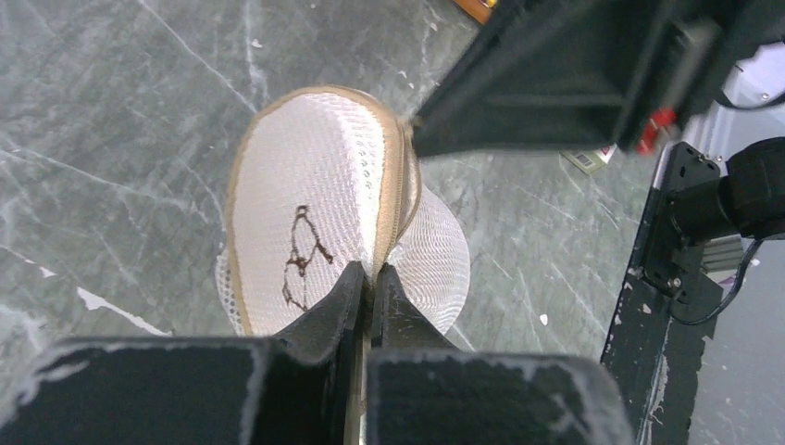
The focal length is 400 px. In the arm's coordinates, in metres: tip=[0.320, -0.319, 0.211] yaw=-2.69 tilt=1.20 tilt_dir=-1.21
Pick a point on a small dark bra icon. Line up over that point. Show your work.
Small dark bra icon: at (304, 252)
Where the gripper would land: (324, 314)
Offset right in the image ≈ -0.026 m
Offset up in the image ≈ 0.011 m
Image right, in the arm's axes = (cos(yaw), sin(yaw)) = (cos(-2.69), sin(-2.69)) = (-0.900, -0.436)
Image up, in the arm's axes = (-sin(yaw), cos(yaw)) = (0.436, -0.900)
Move = offset right × image right + offset up × image up = -0.026 × (-0.900, -0.436) + 0.011 × (0.436, -0.900) = (0.028, 0.001) m
Goal = tip + move = (0.320, -0.319) + (0.028, 0.001) = (0.348, -0.318) m
Length of the move = √(0.028² + 0.001²) = 0.028 m
Already lined up (within 0.02 m)? 0.028 ≥ 0.02, so no
